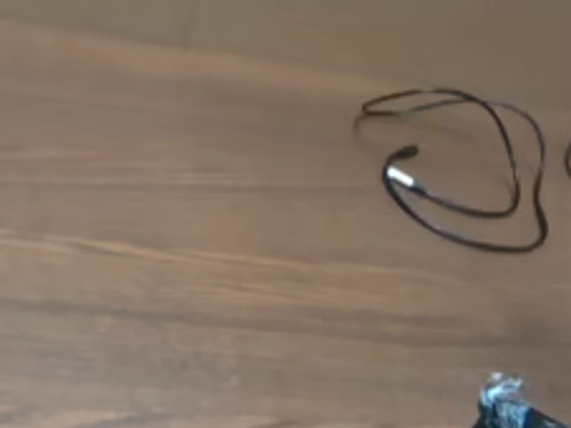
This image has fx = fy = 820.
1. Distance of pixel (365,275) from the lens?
Estimated at 748mm.
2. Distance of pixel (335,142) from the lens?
Estimated at 923mm.
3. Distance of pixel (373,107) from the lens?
Estimated at 1026mm.
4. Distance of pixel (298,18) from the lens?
Estimated at 1017mm.
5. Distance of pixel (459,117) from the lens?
Estimated at 1084mm.
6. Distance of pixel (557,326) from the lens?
Estimated at 796mm.
